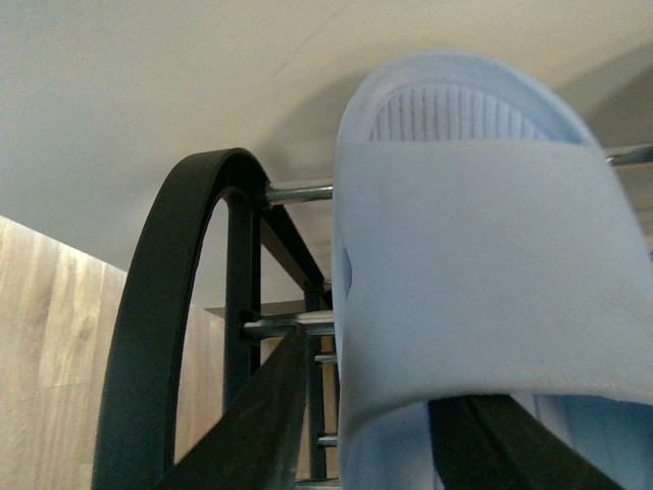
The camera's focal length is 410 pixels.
Give the 3D distance separating pixel column 254, row 330 and pixel column 501, row 285. 9.6 centimeters
I'm checking: pixel column 29, row 422 further than 100 centimeters from the camera? No
Does pixel column 364, row 168 lie beyond 5 centimeters of the camera? Yes
What depth does the camera see pixel column 214, row 203 at? 12.4 centimeters
is pixel column 501, row 285 nearer to camera compared to pixel column 530, row 21 Yes
Using depth, how far is pixel column 214, row 203 from pixel column 530, row 21? 13.9 centimeters
How far into the scene is pixel column 28, row 437, counting from the camera? 66.4 centimeters
From pixel column 29, row 422, how far is pixel column 364, row 168? 81.1 centimeters
